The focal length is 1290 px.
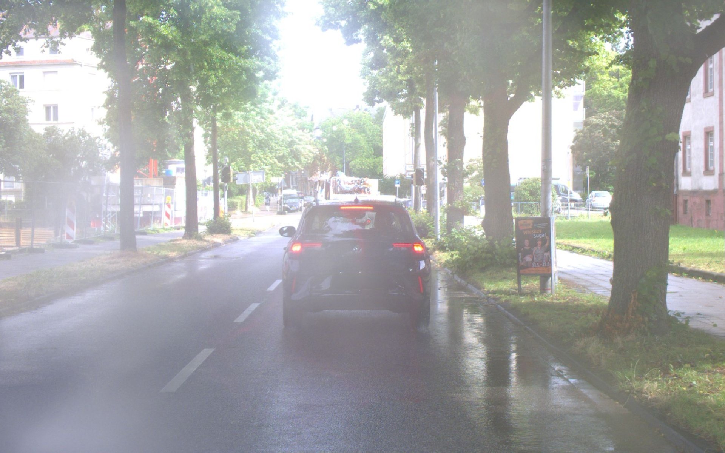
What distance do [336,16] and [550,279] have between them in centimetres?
3258

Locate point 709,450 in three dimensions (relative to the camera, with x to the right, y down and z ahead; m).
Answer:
(2.10, 1.37, 7.80)

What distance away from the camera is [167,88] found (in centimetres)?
4346

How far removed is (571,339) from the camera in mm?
13654

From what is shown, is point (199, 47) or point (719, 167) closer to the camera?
point (199, 47)

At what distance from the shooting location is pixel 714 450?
783cm

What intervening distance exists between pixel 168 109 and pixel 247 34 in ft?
13.0

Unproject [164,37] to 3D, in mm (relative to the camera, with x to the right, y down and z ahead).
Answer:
(-6331, -5921, 41816)

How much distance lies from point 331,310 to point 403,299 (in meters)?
0.83

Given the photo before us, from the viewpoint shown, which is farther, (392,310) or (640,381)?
(392,310)

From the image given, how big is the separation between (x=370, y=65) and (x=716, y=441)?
51683 millimetres

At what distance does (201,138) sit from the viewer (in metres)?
45.0

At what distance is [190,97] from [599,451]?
35610 millimetres

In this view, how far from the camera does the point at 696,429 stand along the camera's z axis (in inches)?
323

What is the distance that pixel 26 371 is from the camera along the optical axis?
12.5 m

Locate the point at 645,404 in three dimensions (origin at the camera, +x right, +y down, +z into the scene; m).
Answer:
(2.11, 1.34, 9.57)

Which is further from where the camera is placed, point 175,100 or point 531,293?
point 175,100

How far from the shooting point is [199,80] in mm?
42471

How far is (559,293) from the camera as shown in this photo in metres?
19.9

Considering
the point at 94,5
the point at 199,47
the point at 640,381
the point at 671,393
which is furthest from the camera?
the point at 199,47

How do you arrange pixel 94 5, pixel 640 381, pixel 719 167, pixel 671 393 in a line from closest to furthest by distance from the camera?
pixel 671 393 → pixel 640 381 → pixel 94 5 → pixel 719 167

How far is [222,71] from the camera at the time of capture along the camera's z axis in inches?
1723

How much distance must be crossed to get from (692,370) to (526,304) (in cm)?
771
